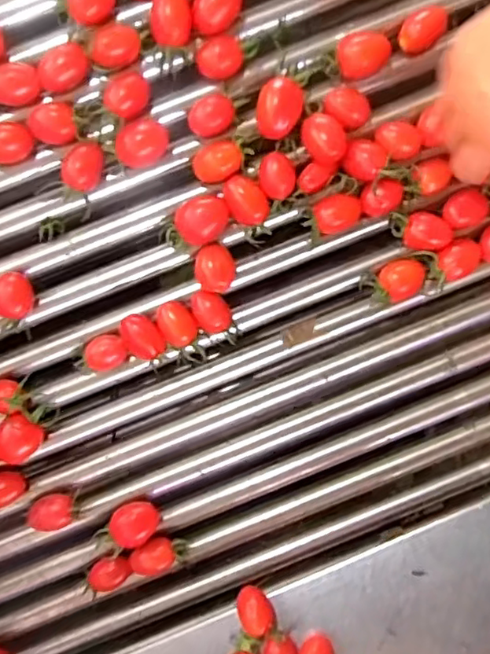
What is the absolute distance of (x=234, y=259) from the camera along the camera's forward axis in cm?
44.6

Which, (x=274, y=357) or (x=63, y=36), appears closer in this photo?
(x=63, y=36)

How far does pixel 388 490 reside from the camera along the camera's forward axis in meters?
0.492

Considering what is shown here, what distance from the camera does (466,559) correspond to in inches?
17.87

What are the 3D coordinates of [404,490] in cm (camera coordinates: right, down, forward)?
(12.9, 13.2, 49.3)

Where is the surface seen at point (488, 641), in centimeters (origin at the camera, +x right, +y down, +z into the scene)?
(17.2, 22.3, 43.6)

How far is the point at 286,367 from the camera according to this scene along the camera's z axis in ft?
1.533

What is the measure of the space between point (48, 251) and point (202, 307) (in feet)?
0.379

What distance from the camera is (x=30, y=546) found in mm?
452

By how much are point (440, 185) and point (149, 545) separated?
0.338 meters

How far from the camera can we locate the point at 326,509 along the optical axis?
1.602ft

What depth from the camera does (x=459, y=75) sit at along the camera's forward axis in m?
0.351

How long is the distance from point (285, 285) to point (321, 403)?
98 millimetres

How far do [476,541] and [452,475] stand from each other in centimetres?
5.4

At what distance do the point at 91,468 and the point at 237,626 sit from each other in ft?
0.516

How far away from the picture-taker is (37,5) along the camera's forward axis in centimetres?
39.8

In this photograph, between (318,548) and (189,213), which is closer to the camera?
(189,213)

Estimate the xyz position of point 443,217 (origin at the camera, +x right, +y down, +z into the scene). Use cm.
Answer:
(14.2, -7.8, 43.9)

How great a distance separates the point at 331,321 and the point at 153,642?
0.906ft

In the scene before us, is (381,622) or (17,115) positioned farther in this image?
(381,622)

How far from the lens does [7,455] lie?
1.384 feet
